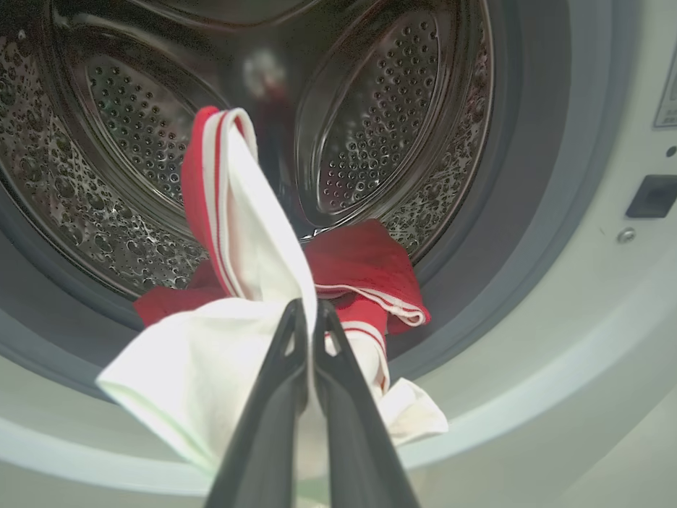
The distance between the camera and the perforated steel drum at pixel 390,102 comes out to 469 mm.
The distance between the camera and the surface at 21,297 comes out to 178 mm.
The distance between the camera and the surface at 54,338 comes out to 185 mm.
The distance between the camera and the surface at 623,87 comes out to 147 mm.
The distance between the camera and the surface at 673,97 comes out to 152 mm.
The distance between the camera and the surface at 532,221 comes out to 179 mm.
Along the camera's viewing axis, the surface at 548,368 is 235 mm out.
